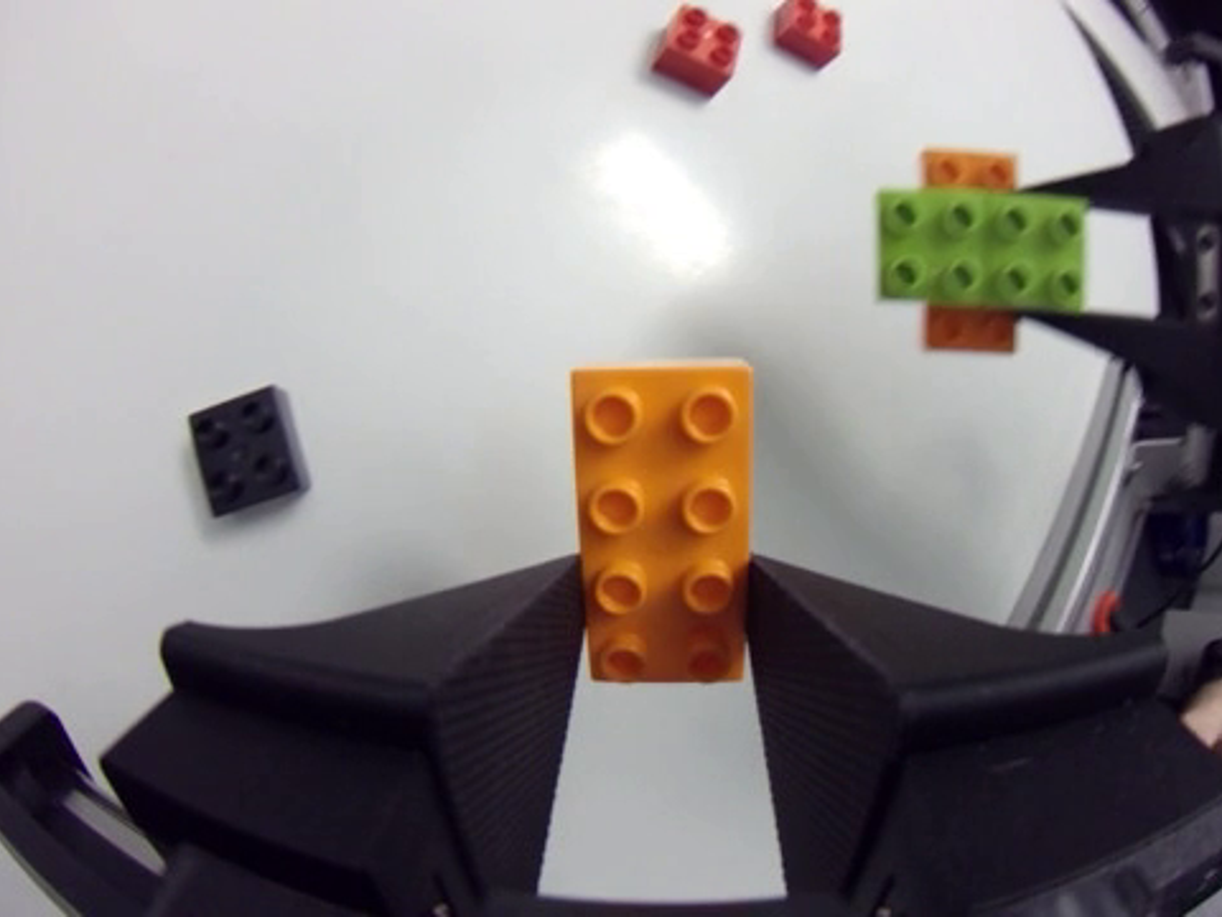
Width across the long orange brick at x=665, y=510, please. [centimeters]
The long orange brick at x=665, y=510: about 3 centimeters.
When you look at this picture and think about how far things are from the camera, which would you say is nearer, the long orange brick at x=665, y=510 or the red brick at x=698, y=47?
The long orange brick is closer.
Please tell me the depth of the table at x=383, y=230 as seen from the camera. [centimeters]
Estimated at 17 centimeters.
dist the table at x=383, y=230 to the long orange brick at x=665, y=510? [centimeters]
About 14 centimeters, straight-line.
